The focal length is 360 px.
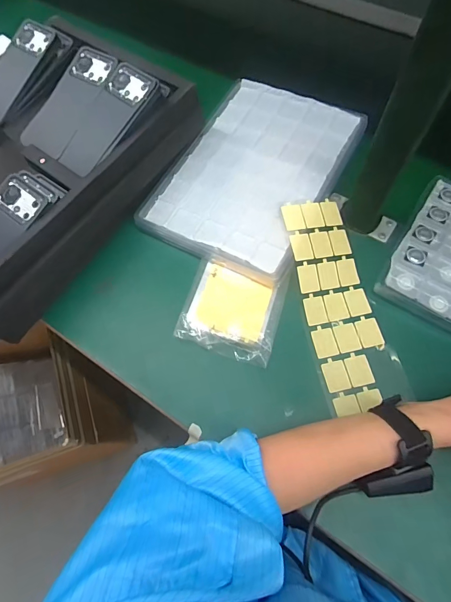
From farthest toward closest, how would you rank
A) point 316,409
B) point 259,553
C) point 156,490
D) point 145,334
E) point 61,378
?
1. point 61,378
2. point 145,334
3. point 316,409
4. point 156,490
5. point 259,553

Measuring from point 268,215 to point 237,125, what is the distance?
18.7 cm

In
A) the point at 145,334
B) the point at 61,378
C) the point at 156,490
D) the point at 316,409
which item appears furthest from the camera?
the point at 61,378

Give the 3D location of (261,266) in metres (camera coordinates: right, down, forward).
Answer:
(0.046, -0.044, 0.461)

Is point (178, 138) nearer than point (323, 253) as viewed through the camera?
No

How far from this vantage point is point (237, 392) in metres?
0.43

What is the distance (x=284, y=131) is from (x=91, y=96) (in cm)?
27.9

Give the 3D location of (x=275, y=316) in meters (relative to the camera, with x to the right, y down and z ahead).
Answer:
(0.063, 0.019, 0.450)

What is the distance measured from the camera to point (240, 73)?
1060 millimetres

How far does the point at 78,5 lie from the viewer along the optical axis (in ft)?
3.37

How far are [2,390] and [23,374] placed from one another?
0.06 meters

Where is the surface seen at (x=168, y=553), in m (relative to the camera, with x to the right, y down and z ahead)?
(-0.036, 0.157, 0.222)

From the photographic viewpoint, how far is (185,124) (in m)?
0.51

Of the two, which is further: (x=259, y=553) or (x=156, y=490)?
(x=156, y=490)

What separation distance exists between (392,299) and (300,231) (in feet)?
0.48

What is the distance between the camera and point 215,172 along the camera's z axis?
20.61 inches

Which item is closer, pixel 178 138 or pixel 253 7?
pixel 178 138

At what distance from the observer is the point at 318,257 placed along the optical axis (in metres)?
0.47

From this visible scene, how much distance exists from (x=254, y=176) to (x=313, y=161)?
0.09 metres

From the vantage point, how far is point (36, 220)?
41.8cm

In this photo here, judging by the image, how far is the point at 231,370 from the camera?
0.44 m

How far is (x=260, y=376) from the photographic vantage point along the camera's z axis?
0.43 metres

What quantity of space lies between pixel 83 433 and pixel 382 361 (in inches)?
25.43
